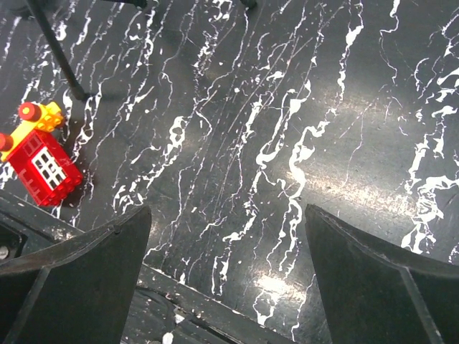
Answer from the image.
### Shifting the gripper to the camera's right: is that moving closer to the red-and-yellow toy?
no

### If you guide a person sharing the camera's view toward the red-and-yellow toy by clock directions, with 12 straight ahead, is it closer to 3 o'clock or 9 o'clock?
9 o'clock

